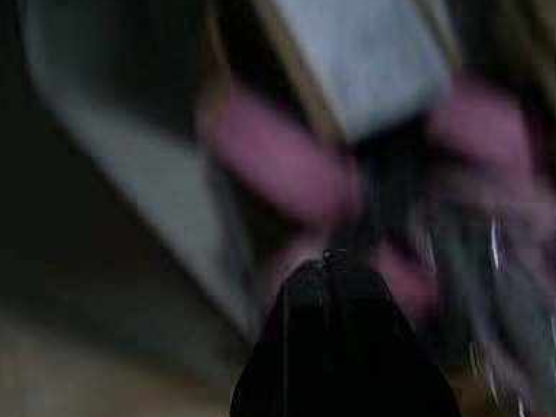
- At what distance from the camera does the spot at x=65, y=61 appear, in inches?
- The spot at x=65, y=61 sits about 33.2 in away.
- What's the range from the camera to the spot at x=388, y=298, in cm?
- 8.9 cm from the camera.
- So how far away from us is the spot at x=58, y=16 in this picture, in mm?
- Estimated at 811 mm.
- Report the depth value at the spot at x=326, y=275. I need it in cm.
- Depth: 9.2 cm.
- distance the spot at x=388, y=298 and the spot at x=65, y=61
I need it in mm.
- Looks like 852 mm.
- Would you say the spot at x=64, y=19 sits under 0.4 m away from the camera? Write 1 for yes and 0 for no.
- 0
